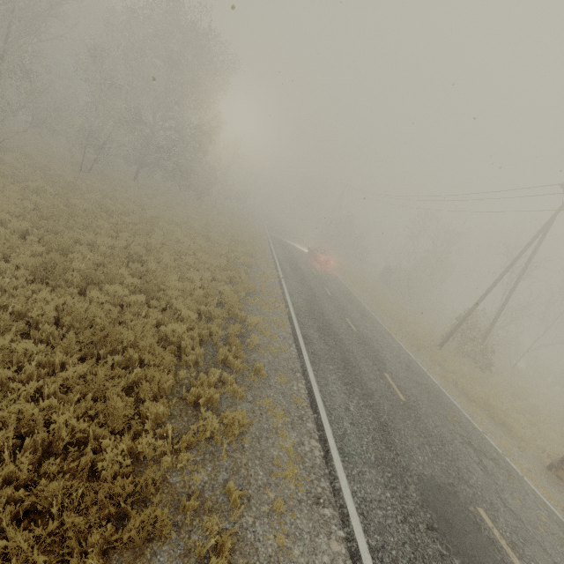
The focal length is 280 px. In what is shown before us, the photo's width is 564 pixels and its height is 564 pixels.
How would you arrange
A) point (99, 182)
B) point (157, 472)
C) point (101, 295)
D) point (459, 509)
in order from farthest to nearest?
point (99, 182), point (101, 295), point (459, 509), point (157, 472)

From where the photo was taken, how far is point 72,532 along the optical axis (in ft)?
11.0

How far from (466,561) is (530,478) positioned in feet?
20.8

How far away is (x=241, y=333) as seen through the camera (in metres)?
9.79

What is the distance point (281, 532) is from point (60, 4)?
24862 mm

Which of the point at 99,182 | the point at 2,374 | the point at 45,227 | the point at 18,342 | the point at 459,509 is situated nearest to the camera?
the point at 2,374

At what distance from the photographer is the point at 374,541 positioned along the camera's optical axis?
4871mm

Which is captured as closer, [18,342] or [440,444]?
[18,342]

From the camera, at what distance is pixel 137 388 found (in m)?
6.11

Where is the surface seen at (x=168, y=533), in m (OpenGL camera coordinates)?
(-1.57, -3.48, -3.90)

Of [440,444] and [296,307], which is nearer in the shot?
[440,444]

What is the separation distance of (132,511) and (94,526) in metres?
0.65

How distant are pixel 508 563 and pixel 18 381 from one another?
9843 millimetres

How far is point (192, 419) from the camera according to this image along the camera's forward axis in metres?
5.76

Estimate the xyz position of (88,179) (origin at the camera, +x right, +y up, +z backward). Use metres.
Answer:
(-13.32, 7.07, -19.42)

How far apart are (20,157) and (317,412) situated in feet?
71.5

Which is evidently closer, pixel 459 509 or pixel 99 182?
pixel 459 509

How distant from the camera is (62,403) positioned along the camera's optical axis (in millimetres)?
4707

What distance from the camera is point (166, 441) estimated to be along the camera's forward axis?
5.15 metres

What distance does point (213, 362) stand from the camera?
7719mm

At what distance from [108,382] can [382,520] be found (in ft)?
18.9

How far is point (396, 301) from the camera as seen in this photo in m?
29.5
